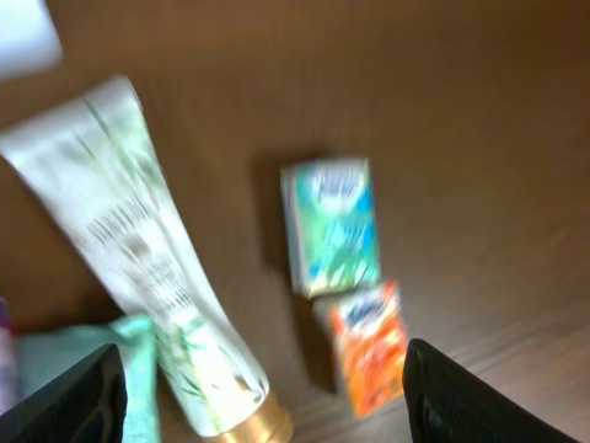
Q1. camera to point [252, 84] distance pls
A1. It's 22.5 cm away.

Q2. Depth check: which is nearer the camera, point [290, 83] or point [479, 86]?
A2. Pretty sure it's point [290, 83].

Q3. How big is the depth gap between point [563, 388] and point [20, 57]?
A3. It's 12.7 cm deeper.

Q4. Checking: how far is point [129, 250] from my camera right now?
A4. I'd estimate 16.6 cm.

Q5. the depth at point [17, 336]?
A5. Point [17, 336] sits about 18.7 cm away.

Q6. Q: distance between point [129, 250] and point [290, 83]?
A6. My estimate is 13.3 cm.

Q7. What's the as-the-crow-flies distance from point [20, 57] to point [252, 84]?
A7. Around 11.7 cm, point to point.

